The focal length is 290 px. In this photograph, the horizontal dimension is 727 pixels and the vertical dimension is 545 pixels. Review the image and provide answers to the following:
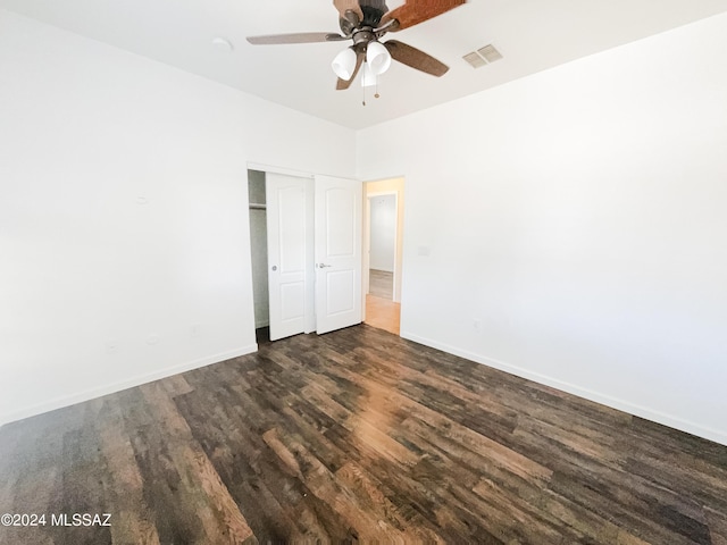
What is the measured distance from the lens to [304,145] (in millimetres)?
3723

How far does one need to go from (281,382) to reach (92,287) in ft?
5.92

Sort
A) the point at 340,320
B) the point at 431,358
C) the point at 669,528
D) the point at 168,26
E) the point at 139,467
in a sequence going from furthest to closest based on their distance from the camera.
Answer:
the point at 340,320 > the point at 431,358 > the point at 168,26 > the point at 139,467 > the point at 669,528

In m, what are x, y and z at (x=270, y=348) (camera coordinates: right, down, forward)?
(-1.16, 0.95, 3.62)

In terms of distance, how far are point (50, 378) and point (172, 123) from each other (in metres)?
2.42

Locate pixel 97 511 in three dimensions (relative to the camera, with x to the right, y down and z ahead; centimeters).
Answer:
(-141, 126, 152)

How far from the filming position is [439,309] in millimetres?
3607

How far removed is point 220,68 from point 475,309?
11.6ft

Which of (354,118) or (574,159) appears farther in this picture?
(354,118)

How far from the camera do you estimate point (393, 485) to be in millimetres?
1688

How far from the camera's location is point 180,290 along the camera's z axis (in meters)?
2.91

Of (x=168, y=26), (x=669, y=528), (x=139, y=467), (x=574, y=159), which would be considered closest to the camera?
(x=669, y=528)

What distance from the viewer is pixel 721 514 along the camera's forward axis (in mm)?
1541

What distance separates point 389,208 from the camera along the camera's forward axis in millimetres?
8953

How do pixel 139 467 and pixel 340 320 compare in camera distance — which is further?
pixel 340 320

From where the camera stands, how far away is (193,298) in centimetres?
301

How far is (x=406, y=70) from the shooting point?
262cm

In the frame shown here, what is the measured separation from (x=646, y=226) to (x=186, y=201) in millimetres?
4028

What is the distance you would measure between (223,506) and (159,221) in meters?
2.41

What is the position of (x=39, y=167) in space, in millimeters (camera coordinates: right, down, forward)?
(-2455, -795, 2186)

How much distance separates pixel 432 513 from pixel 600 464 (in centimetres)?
122

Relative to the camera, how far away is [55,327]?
2318mm

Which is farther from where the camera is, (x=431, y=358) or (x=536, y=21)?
(x=431, y=358)
